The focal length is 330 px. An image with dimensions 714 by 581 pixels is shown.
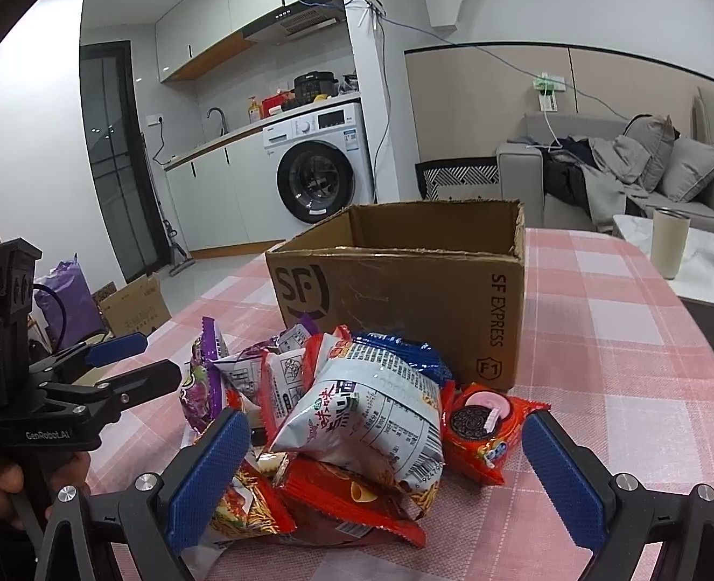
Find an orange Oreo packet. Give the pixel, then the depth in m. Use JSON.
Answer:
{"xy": [484, 426], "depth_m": 0.174}

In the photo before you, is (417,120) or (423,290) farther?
(417,120)

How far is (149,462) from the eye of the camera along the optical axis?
0.219m

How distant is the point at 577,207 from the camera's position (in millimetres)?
1166

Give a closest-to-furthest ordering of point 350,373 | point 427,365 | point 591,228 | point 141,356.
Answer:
point 350,373 < point 427,365 < point 141,356 < point 591,228

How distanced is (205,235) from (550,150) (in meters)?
2.596

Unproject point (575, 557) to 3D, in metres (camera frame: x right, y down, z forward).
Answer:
(0.114, 0.140, 0.102)

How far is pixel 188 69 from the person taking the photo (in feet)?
7.095

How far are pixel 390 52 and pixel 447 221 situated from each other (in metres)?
1.865

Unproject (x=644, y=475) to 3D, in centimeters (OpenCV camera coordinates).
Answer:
(18.2, 11.4, 12.4)

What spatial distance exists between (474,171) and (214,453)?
2.137 metres

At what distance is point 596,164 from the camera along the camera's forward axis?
47.03 inches

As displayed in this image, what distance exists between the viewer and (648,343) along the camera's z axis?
223mm

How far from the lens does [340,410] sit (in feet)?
0.425

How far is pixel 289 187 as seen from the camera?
1.950m

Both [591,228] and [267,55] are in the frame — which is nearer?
[591,228]

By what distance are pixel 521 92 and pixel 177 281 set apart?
111.64 inches

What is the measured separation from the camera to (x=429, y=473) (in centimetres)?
13.1
